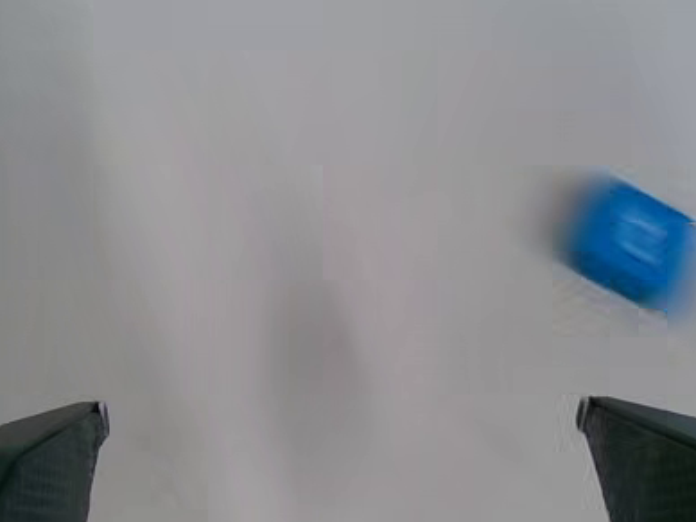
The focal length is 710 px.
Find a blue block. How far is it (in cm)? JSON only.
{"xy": [632, 243], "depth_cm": 18.8}
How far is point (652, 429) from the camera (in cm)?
8.5
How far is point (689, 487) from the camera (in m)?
0.076
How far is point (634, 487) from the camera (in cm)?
8.8
